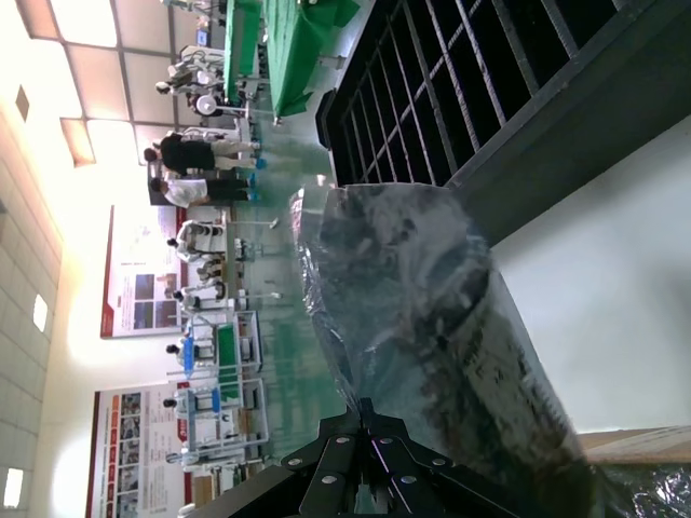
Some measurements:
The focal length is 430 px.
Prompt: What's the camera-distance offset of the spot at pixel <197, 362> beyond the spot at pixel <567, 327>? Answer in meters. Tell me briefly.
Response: Estimated 6.42 m.

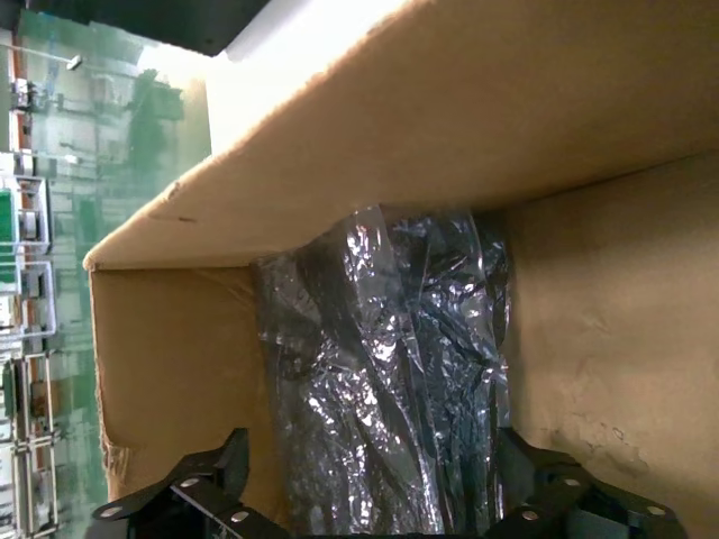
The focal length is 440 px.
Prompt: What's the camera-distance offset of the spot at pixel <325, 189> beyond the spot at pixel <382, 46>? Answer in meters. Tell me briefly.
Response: Estimated 0.08 m.

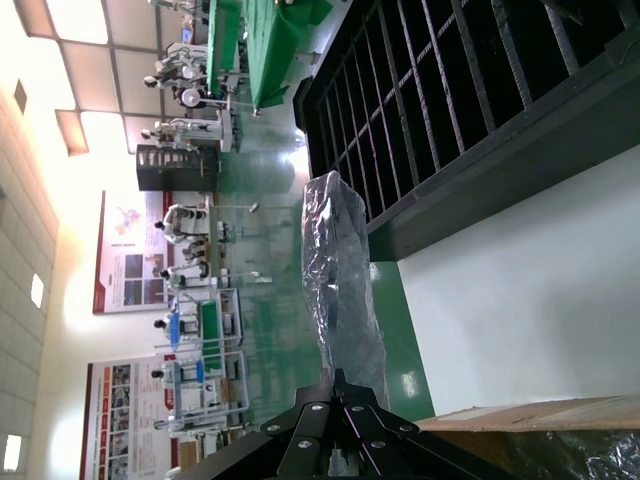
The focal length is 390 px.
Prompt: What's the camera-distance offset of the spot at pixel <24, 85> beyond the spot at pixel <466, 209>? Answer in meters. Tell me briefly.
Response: Estimated 5.81 m.

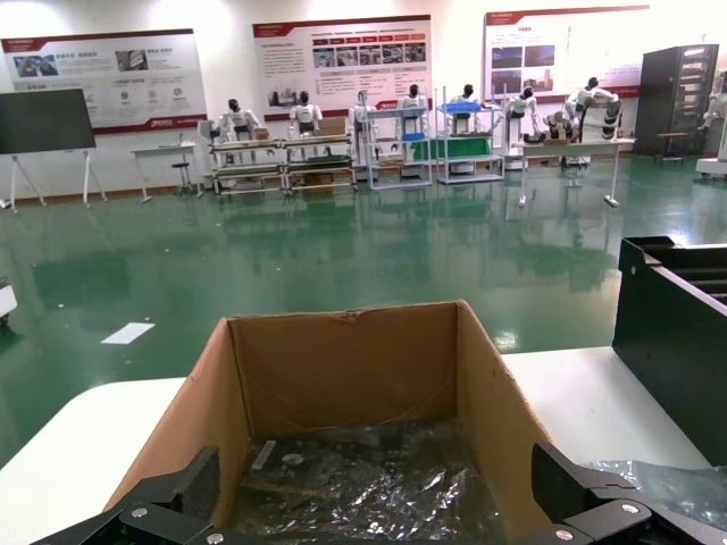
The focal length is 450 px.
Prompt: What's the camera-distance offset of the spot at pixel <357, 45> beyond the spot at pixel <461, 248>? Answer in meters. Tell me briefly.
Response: Estimated 2.93 m.

